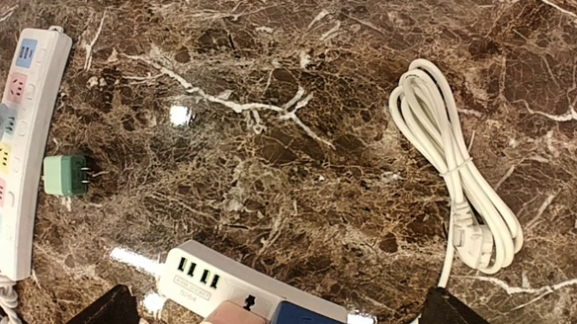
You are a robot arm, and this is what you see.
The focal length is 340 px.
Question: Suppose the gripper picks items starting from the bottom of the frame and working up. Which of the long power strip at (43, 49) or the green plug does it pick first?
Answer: the green plug

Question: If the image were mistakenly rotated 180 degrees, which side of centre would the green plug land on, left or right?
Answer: right

